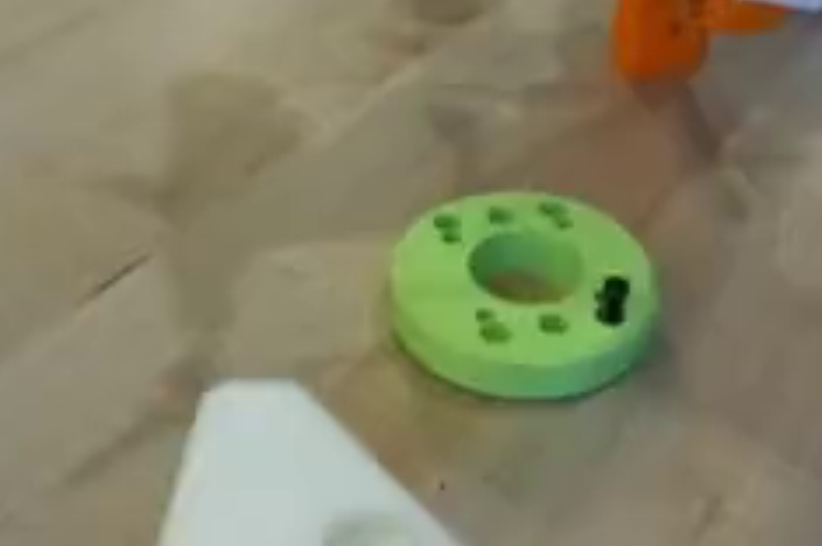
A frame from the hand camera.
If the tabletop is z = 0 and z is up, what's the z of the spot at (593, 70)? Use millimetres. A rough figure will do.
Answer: Measured up from the tabletop, the spot at (593, 70) is at 0 millimeters.
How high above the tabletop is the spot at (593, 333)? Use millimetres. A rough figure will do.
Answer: Measured up from the tabletop, the spot at (593, 333) is at 19 millimeters.
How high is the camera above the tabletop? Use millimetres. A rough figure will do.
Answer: The camera is 285 millimeters above the tabletop.
